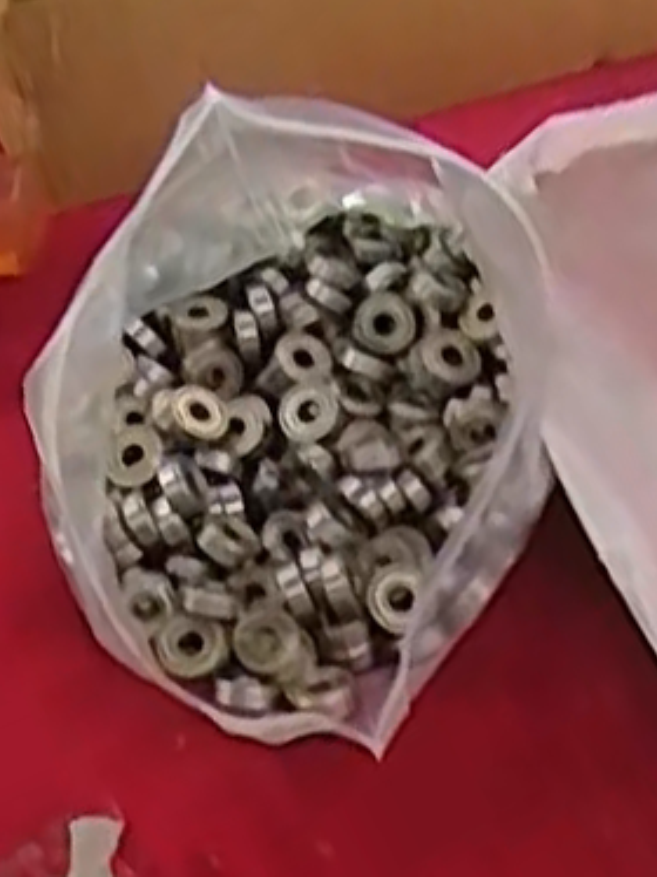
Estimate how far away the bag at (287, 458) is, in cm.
47.1
